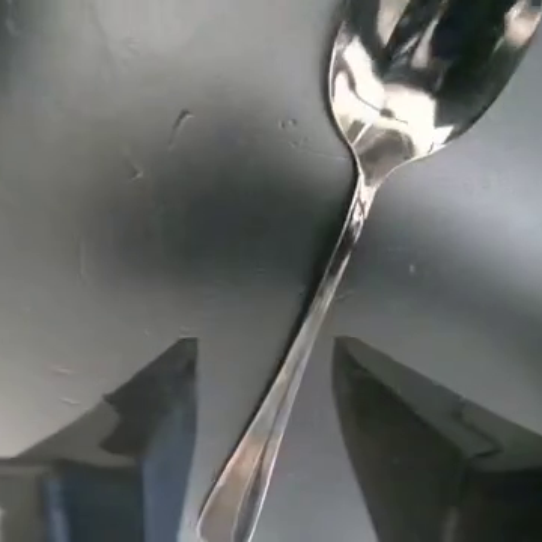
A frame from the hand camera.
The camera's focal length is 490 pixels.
Is the spoon at pixel (428, 53) found on the right side of the jaws from the camera's view? Answer: yes
How far must the end effector move forward until its tips are level with the spoon at pixel (428, 53)? Answer: about 45 millimeters
Please report the up or down distance, in the wrist camera image, between the gripper's pointing line and the spoon at pixel (428, 53). Answer: 65 millimeters up
